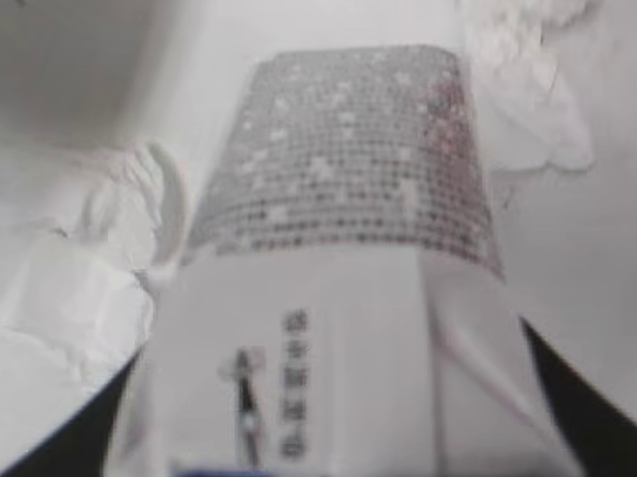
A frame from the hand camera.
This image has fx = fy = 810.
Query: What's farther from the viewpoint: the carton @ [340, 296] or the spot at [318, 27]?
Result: I'd go with the spot at [318, 27].
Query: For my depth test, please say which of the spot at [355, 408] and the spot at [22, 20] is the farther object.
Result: The farther one is the spot at [22, 20].
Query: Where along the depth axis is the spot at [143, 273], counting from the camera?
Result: 34.1 cm or so.
